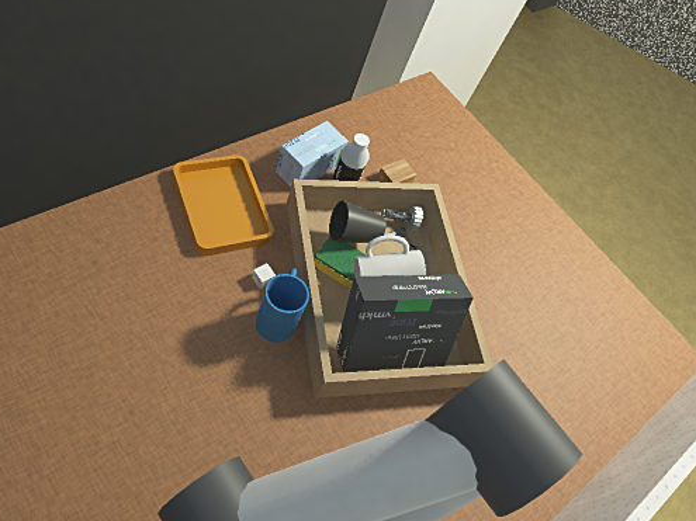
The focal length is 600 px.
Distance of the tray @ (222,205) from the lens (cm)? Leave out the unit. 115
I want to know how far the block @ (397,173) is from the camera. Report lengths in cm. Leave out the unit. 127
Estimate how far from the lens the spot at (303,229) is. Report lengths in cm. Leave out the unit. 108
For this image, determine the depth of the bottle @ (352,160). Report lengths in cm. Leave out the unit. 117
How far back from the lens is the spot at (179,184) (cm)? Leave out the unit. 112
Could you estimate how much farther the spot at (103,91) is from the camera than the mug @ (284,298) (cm)? Leave out the unit. 17
From this vantage point, how far off is the spot at (324,357) (cm)? Leave out the unit. 96
Estimate the camera's range to the spot at (640,351). Report lengths in cm. Leave out the unit. 123
